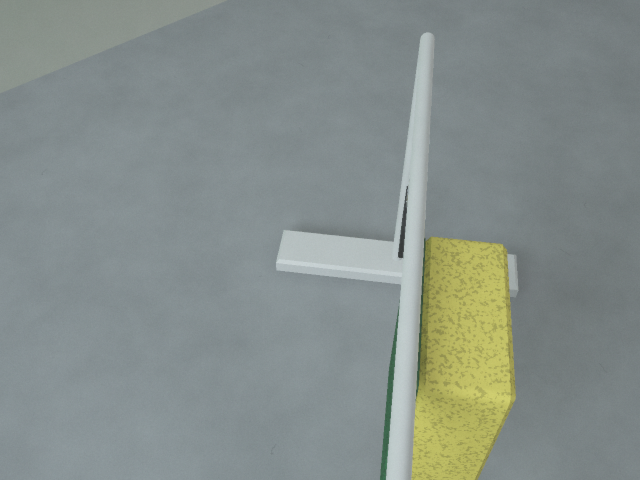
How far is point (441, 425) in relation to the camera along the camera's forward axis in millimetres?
224

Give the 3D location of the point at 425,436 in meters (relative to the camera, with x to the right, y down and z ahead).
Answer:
(0.037, 0.069, 0.231)

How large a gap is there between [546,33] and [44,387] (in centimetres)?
54.1

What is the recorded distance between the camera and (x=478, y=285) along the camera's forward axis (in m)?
0.234

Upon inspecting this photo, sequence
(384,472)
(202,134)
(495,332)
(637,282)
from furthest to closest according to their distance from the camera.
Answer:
(202,134), (637,282), (384,472), (495,332)

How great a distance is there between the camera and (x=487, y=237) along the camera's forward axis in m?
0.473

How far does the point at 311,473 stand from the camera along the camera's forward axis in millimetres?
362

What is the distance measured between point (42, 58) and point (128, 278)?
61.25 inches

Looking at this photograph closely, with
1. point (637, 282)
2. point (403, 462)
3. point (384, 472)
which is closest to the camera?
point (403, 462)

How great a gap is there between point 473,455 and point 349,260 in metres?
0.219

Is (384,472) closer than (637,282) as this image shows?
Yes

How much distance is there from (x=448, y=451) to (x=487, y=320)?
5.1 cm

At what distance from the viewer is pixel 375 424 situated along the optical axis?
1.249 feet

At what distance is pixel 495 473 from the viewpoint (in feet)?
1.188

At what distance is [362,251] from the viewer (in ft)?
1.473

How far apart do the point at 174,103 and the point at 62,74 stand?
11.5 centimetres

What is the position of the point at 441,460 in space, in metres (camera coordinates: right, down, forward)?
(0.045, 0.081, 0.244)

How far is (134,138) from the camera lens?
0.543 metres

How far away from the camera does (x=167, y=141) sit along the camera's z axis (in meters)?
0.540

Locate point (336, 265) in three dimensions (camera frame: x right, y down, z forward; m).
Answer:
(0.011, 0.017, 0.441)

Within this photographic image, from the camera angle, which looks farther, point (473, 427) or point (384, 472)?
point (384, 472)

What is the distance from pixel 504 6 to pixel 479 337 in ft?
1.797

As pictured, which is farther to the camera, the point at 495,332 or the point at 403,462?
the point at 495,332
